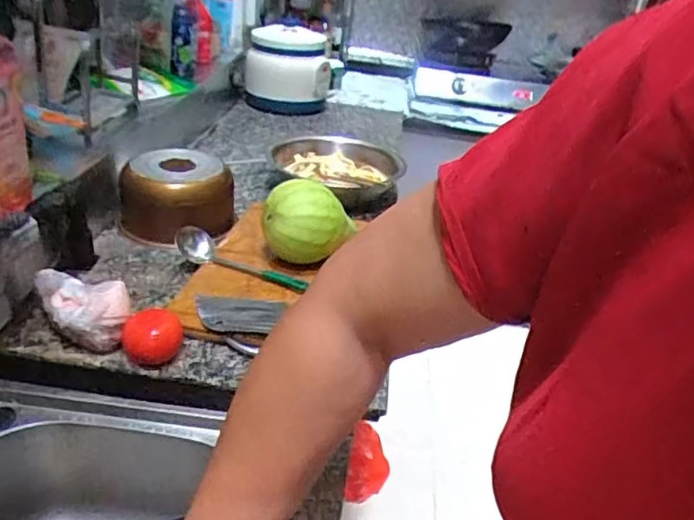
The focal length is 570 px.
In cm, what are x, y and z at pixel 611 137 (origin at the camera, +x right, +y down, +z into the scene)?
(9.9, -4.6, 21.4)

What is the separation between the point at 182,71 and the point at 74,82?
17.18 inches

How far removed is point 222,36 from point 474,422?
51.82 inches

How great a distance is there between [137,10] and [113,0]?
103mm

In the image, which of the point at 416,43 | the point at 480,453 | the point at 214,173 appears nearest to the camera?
the point at 214,173

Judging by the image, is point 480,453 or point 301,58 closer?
point 480,453

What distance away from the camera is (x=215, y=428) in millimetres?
642

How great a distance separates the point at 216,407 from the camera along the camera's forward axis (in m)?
0.66

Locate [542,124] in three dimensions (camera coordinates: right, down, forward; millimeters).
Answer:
(85, -59, 251)

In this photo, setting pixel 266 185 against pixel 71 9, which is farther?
pixel 266 185

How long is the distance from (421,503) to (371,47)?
171.4 centimetres

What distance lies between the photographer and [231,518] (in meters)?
0.34

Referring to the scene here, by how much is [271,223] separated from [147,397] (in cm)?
30.5

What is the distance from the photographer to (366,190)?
3.490ft

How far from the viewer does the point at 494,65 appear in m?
2.02

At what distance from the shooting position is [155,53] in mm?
1313

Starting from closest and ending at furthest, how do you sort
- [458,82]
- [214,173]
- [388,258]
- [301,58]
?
[388,258], [214,173], [301,58], [458,82]

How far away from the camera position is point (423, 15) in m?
2.19

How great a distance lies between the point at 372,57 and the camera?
2329 mm

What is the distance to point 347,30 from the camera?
2.26 m

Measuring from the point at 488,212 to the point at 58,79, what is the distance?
1014 millimetres

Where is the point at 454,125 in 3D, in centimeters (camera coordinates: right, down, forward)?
(34.4, -43.1, 184.3)
